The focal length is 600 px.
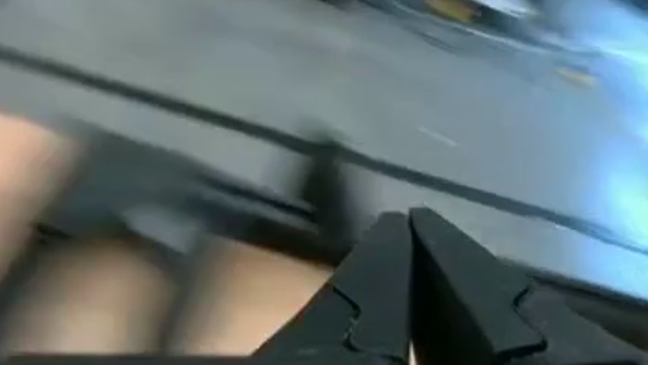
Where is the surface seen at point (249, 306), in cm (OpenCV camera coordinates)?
(-3.0, 5.0, 24.7)

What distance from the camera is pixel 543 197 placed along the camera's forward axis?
1.831 metres

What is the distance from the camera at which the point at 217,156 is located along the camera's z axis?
4.912 feet

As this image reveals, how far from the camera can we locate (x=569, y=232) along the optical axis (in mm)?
1745

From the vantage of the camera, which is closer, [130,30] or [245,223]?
[245,223]

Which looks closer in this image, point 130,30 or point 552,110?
point 130,30

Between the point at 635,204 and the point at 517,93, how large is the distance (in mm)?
602

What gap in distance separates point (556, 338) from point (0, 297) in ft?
0.637

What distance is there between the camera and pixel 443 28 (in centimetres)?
251.5

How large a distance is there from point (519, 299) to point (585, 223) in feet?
6.237

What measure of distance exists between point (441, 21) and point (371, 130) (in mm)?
1004

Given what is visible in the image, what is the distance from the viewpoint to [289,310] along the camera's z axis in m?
0.250

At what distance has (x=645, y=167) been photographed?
85.55 inches

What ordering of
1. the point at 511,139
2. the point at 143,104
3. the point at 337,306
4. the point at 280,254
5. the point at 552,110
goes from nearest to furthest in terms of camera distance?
the point at 337,306 < the point at 280,254 < the point at 143,104 < the point at 511,139 < the point at 552,110

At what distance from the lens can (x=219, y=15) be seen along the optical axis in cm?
198.8

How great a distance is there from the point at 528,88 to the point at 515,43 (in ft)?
1.116

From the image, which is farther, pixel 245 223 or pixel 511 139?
pixel 511 139

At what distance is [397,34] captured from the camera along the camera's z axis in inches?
91.20

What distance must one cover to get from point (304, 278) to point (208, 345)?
0.055 meters

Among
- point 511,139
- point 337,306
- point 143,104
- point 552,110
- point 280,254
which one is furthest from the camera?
point 552,110

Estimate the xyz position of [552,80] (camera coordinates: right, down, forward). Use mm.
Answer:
(970, -432, 2490)

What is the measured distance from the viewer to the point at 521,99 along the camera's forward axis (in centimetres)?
226.4

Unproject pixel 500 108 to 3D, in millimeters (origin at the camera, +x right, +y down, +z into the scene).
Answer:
(647, -271, 2161)
